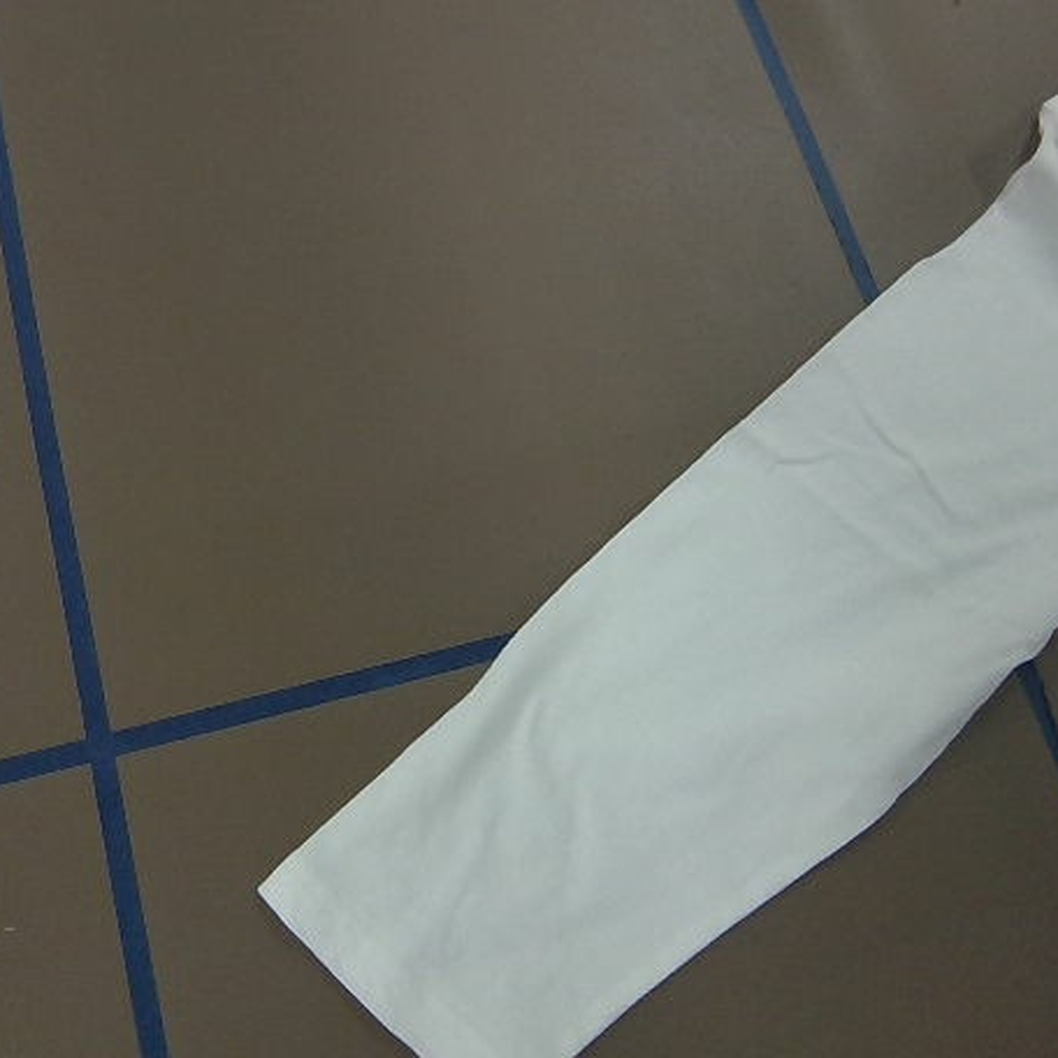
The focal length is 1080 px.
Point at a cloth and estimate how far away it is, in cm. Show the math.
Pixel: (729, 692)
Edge pixels: (701, 459), (963, 722)
Apparent size = sqrt((963 - 701)^2 + (722 - 459)^2) = 371 px
Physical size ≈ 15.9 cm
Distance from the camera = focal length * physical size / apparent size = 1080 * 15.9 / 371 = 46.3 cm
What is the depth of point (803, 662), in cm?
47.2
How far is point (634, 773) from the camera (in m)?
0.453
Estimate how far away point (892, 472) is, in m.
0.505
